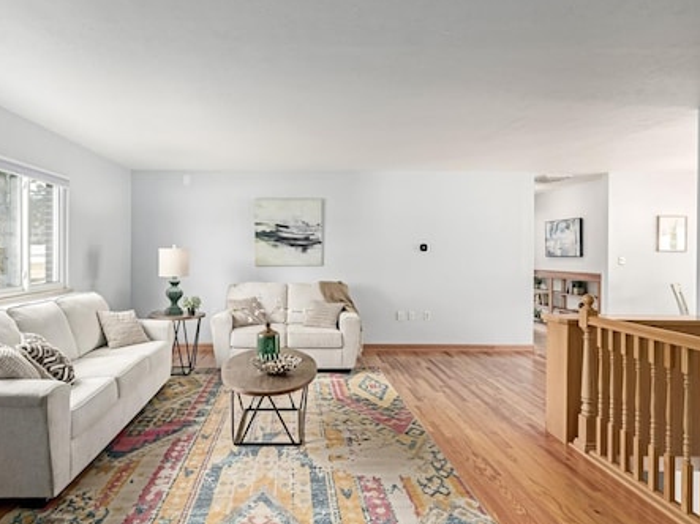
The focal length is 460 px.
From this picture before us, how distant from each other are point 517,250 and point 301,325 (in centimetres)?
309

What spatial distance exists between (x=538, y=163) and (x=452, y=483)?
4099 millimetres

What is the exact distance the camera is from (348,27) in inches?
86.8

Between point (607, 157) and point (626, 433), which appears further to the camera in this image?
point (607, 157)

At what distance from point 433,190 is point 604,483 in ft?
13.5

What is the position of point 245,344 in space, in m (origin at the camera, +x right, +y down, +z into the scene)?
(-1.13, 0.89, 4.86)

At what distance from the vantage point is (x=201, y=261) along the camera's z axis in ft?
19.5

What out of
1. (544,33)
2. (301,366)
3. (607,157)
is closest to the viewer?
(544,33)

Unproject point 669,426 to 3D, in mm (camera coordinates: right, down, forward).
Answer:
(1697, 888, 2627)

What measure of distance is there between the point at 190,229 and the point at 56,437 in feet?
13.2

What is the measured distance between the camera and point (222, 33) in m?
2.21

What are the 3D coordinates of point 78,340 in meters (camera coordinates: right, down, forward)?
(-2.23, 0.64, 3.58)

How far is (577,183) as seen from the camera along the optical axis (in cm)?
783

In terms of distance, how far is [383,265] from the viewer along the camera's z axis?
6169 mm

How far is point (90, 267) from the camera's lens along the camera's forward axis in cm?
481

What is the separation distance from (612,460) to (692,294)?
488cm

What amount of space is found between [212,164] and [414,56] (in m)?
3.57

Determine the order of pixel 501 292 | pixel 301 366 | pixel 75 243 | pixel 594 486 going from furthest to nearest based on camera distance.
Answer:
pixel 501 292 > pixel 75 243 > pixel 301 366 > pixel 594 486

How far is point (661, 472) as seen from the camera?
349cm

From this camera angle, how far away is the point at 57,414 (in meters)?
2.23

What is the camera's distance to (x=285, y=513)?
2290mm

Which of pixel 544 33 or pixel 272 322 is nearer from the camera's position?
pixel 544 33

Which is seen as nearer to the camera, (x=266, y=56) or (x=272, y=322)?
(x=266, y=56)
